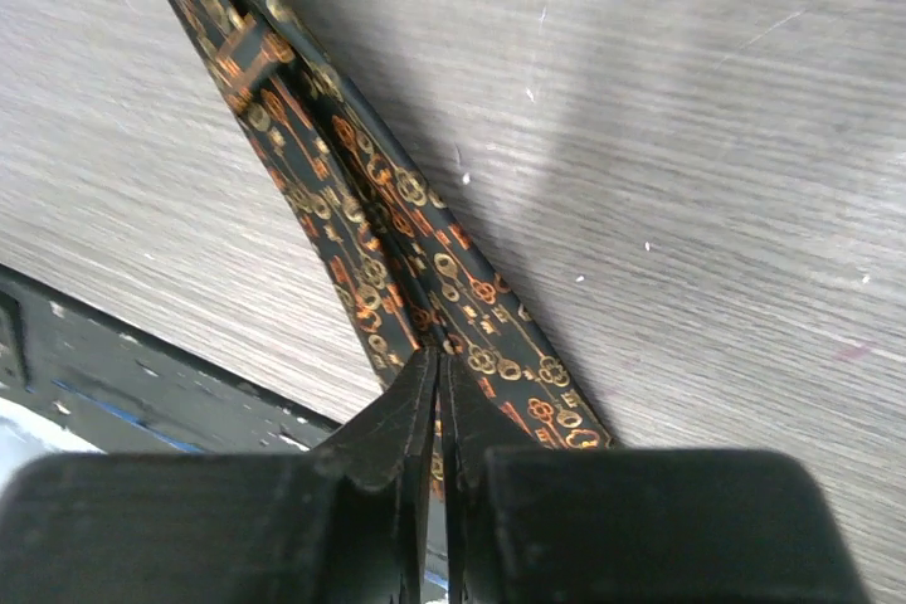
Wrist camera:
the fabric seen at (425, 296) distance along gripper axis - 45mm
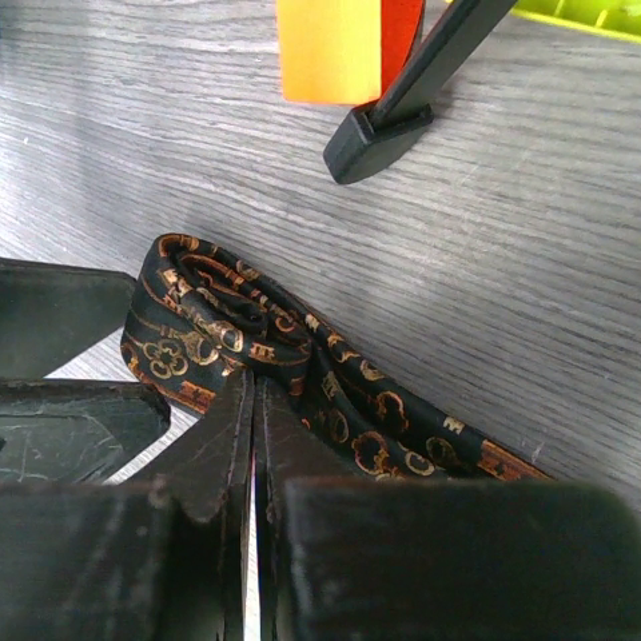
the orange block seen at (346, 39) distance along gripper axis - 22mm
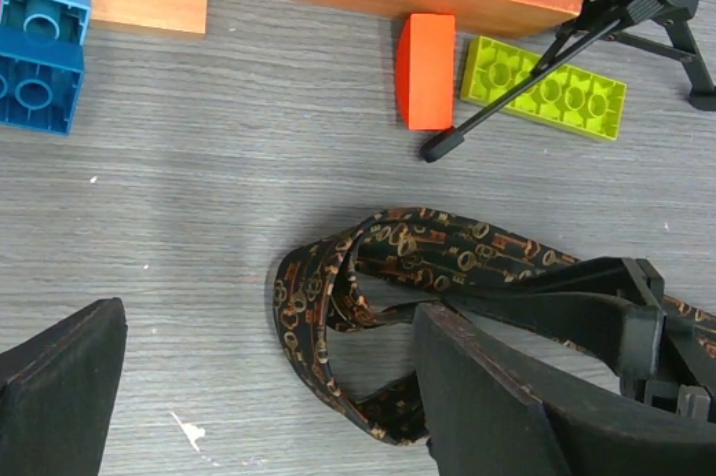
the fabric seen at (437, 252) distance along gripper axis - 105mm
